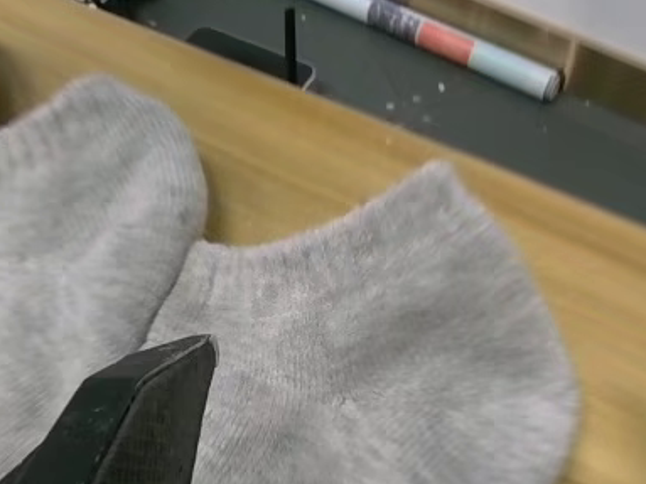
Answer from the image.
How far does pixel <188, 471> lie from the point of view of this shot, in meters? Approximately 0.093 m
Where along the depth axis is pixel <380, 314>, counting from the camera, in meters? Approximately 0.145 m
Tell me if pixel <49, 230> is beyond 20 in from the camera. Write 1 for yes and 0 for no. 0
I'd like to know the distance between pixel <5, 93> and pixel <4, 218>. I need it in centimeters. Approximately 5.0 cm
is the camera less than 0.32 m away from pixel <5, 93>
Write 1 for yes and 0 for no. 1
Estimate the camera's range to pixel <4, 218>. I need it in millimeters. Approximately 174 mm
